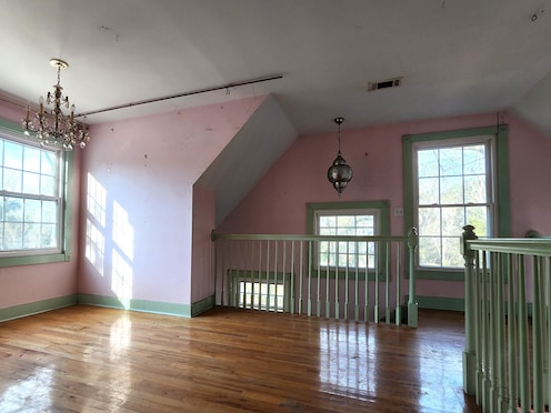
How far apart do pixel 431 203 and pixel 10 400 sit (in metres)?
4.99

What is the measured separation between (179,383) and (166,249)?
1956 mm

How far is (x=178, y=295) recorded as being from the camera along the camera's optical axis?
3422 mm

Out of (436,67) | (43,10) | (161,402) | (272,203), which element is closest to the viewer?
(161,402)

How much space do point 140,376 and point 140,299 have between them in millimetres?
1846

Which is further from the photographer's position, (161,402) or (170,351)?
(170,351)

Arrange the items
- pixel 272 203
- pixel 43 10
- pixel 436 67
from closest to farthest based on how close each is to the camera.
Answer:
pixel 43 10, pixel 436 67, pixel 272 203

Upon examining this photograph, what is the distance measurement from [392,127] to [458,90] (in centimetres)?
112

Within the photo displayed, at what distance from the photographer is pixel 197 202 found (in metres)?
3.58

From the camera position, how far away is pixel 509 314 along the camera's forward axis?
1.28 metres

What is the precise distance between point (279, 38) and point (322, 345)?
8.81ft

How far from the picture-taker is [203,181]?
3623 millimetres

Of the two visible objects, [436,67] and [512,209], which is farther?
[512,209]

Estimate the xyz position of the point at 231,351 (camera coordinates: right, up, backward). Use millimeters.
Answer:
(-399, -1289, -2395)

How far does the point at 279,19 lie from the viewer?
224cm

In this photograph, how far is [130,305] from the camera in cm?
357

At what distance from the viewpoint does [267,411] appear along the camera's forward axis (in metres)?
1.57

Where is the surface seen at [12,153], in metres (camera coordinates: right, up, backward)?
(-3.19, 0.63, -3.24)

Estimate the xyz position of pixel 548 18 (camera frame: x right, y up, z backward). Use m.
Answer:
(1.95, 1.34, -2.40)

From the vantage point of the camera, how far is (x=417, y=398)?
181cm

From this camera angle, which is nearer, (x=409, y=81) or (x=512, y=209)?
(x=409, y=81)

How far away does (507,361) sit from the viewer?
1.55 meters

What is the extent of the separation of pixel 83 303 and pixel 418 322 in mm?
4459
